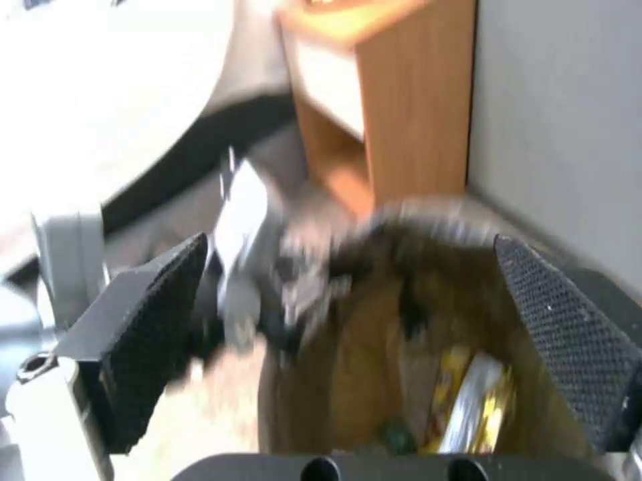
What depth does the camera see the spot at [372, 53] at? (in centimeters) Looks like 60.1 cm.
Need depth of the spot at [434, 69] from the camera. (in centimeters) Its depth is about 68.6 cm.
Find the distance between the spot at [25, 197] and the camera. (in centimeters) 68.2 cm from the camera.
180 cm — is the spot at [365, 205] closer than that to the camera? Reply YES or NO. YES
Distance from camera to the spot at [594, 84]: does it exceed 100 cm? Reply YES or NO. NO
